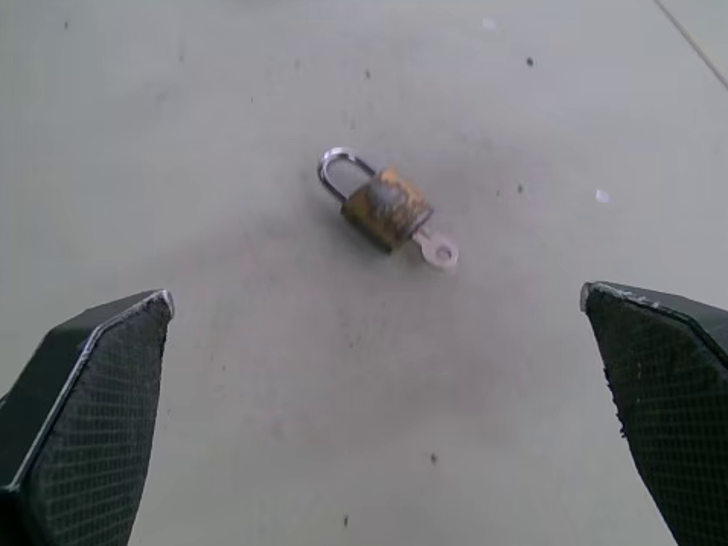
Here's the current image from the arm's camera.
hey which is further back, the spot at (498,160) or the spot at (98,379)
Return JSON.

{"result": "spot at (498,160)"}

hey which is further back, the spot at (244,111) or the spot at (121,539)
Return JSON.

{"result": "spot at (244,111)"}

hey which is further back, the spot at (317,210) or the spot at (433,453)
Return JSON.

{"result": "spot at (317,210)"}

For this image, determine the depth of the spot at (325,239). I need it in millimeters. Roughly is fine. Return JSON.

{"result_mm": 213}

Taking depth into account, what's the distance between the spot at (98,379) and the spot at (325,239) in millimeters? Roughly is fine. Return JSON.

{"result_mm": 146}

